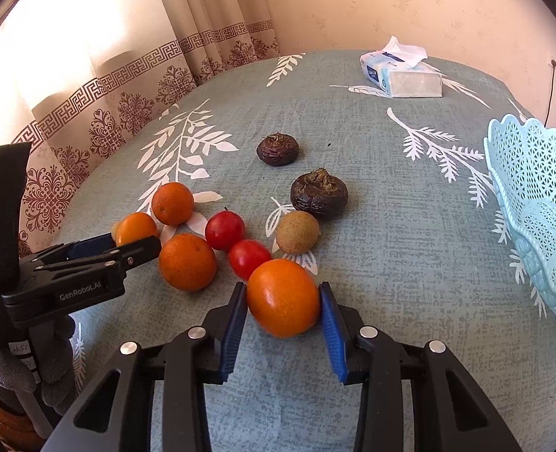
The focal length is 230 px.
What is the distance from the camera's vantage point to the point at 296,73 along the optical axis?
0.393m

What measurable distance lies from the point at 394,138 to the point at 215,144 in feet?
0.699

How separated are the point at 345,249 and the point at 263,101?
0.974ft

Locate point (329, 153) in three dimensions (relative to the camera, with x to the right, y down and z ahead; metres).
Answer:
(0.048, -0.069, 0.209)

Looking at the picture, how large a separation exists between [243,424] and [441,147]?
0.270 metres

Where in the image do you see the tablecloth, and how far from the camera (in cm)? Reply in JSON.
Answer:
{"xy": [396, 248], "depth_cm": 13.2}

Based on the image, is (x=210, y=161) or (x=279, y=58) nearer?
(x=210, y=161)

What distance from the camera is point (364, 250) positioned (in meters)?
0.138

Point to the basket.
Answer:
(529,194)

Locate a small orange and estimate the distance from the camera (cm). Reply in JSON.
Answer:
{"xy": [283, 297], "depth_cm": 10.0}

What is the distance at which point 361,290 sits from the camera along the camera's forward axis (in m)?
0.122

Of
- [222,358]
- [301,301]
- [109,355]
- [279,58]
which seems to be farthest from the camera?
[279,58]

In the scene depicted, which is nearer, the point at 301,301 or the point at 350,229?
the point at 301,301

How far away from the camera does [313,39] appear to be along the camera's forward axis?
0.830 m

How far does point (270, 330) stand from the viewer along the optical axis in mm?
103

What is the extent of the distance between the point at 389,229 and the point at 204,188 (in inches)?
6.83

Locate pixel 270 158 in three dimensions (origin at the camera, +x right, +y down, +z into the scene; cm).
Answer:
(-0.7, -6.2, 20.8)

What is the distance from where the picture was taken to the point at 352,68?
1.164 ft

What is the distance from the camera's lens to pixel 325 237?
15.2cm

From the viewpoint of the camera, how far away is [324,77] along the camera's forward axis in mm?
355
